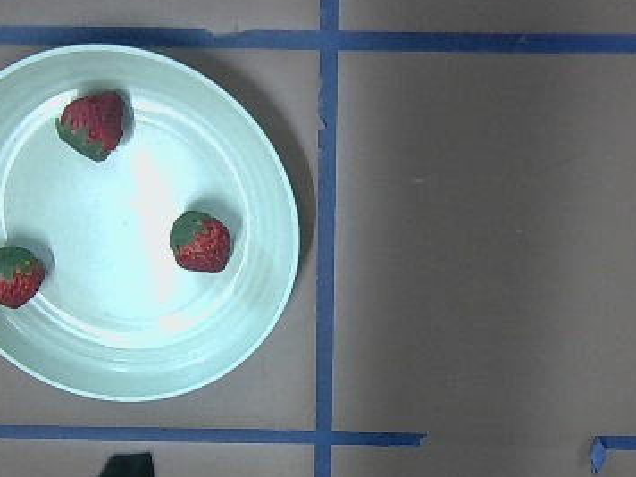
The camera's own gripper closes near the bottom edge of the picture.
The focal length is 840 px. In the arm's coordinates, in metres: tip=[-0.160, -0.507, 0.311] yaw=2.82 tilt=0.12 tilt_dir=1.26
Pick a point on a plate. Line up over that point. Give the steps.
Plate: at (122, 326)
Spot straight below the gripper: (376, 159)
Gap right in the picture ≈ -0.146 m
Gap up in the picture ≈ -0.093 m
Picture right, in the arm's axes = (cos(yaw), sin(yaw)) = (cos(2.82), sin(2.82)) = (-0.949, 0.316)
Picture up, in the arm's axes = (-sin(yaw), cos(yaw)) = (-0.316, -0.949)
Move = gap right × picture right + gap up × picture up = -0.146 × (-0.949, 0.316) + (-0.093) × (-0.316, -0.949) = (0.168, 0.042) m
Goal = tip + move = (-0.160, -0.507) + (0.168, 0.042) = (0.008, -0.465) m
Length of the move = √(0.168² + 0.042²) = 0.173 m
Lined up to begin with (within 0.02 m)? 0.173 ≥ 0.02, so no
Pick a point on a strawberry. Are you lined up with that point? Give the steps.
Strawberry: at (200, 238)
Spot straight below the gripper: (376, 159)
Gap right in the picture ≈ -0.091 m
Gap up in the picture ≈ -0.034 m
Picture right, in the arm's axes = (cos(yaw), sin(yaw)) = (cos(2.82), sin(2.82)) = (-0.949, 0.316)
Picture up, in the arm's axes = (-sin(yaw), cos(yaw)) = (-0.316, -0.949)
Move = gap right × picture right + gap up × picture up = -0.091 × (-0.949, 0.316) + (-0.034) × (-0.316, -0.949) = (0.097, 0.004) m
Goal = tip + move = (-0.160, -0.507) + (0.097, 0.004) = (-0.063, -0.503) m
Length of the move = √(0.097² + 0.004²) = 0.097 m
Lined up (within 0.02 m)? 0.097 ≥ 0.02, so no
